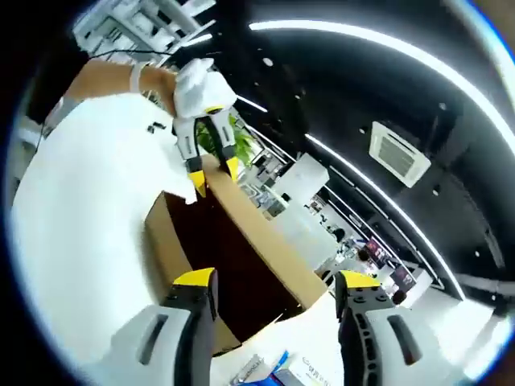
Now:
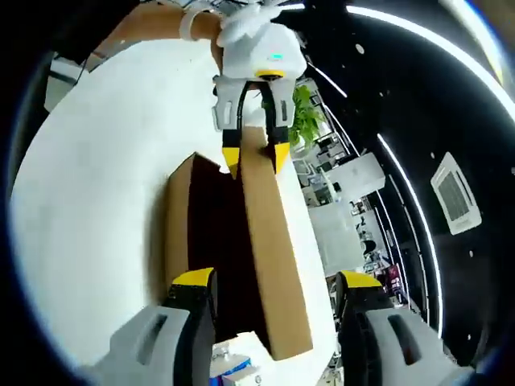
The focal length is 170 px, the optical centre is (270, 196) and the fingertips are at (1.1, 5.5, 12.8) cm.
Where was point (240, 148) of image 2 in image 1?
[203, 170]
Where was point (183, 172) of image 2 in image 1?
[159, 209]
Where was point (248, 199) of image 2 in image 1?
[227, 207]
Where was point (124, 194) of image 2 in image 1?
[107, 237]
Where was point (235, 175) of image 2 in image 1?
[204, 193]
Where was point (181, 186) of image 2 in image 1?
[161, 221]
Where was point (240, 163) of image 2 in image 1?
[206, 181]
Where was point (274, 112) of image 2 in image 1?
[219, 137]
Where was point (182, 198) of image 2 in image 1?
[166, 232]
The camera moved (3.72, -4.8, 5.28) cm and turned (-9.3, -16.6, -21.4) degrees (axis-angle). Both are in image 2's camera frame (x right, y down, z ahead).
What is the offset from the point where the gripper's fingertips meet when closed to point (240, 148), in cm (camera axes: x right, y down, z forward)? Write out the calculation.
In image 1: (203, 170)
Lens distortion: small
With the camera's turn undone = (203, 170) rotated by (9.3, 16.6, 21.4) degrees = (271, 130)
Disparity in x = 271 - 240 = 31 px
Pixels from centre = 271 - 270 = 1 px
Depth = (focal length * move right - pixels from centre * move ahead) / disparity = (170 * 3.72 - 1 * 5.28) / 31 = (632.4 - 5.28) / 31 = 627.12 / 31 = 20.2 cm
Right of the camera ≈ -3.7 cm
Down from the camera ≈ -5.9 cm
Offset = (right, down, depth) - fingertips = (-3.7, -5.9, 20.2) - (1.1, 5.5, 12.8) = (-4.8, -11.4, 7.4) cm
If I closed now, would that point be between the fingertips? no
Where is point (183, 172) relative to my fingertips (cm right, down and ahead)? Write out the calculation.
In image 1: (159, 209)
Lens distortion: too large to triangulate
Estimated depth ≈ 25.1 cm
Right of the camera ≈ -14.1 cm
Down from the camera ≈ -3.9 cm
Offset = (right, down, depth) - fingertips = (-14.1, -3.9, 25.1) - (1.1, 5.5, 12.8) = (-15.2, -9.4, 12.3) cm
If I closed now, would that point be between the fingertips? no
